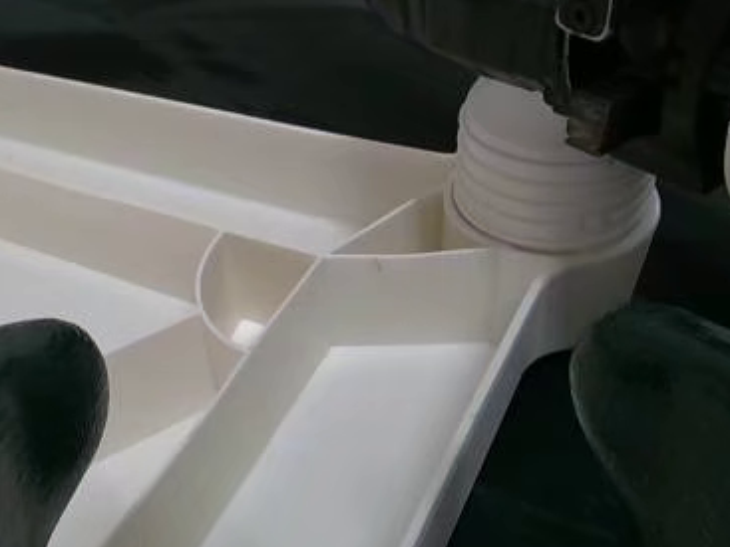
> Is it the case that pixel (715, 464) is closer to the camera than pixel (309, 162)?
A) Yes
B) No
A
> Which is the closer of the two, pixel (625, 269) or pixel (245, 58)?
A) pixel (245, 58)
B) pixel (625, 269)
B
> Now find how far pixel (321, 297) is from pixel (593, 239).
A) 29.4 inches
B) 6.1 inches
C) 2.8 inches
D) 13.4 inches
C
> How far back from the lens is pixel (530, 50)?
A) 0.7 inches
B) 6.1 inches
C) 1.4 inches
D) 3.0 inches
B
> What's the 3D distance pixel (245, 58) to pixel (715, 464)?
A) 3.5 inches
B) 6.9 inches
C) 13.8 inches
C
> distance from camera to pixel (593, 239)?
A) 2.7 inches
B) 8.4 inches
C) 4.8 inches
B
